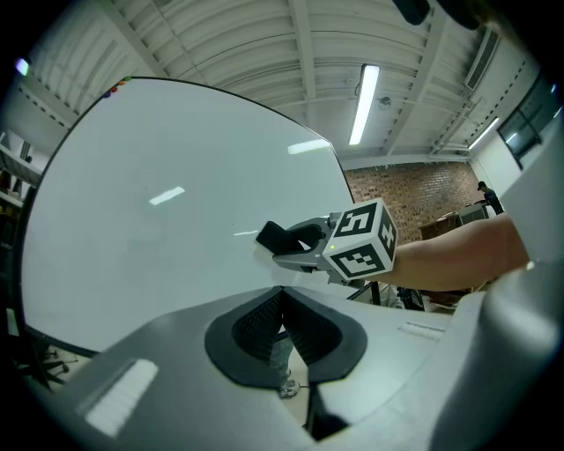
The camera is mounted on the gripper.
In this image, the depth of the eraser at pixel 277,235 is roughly 25.7 centimetres.
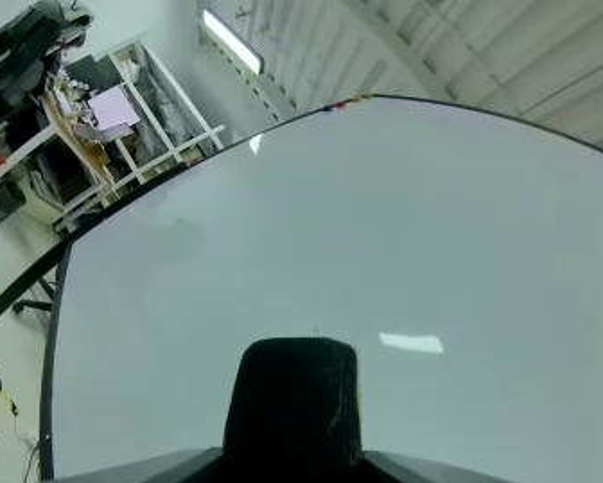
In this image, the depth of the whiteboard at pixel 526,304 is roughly 17.8 centimetres.
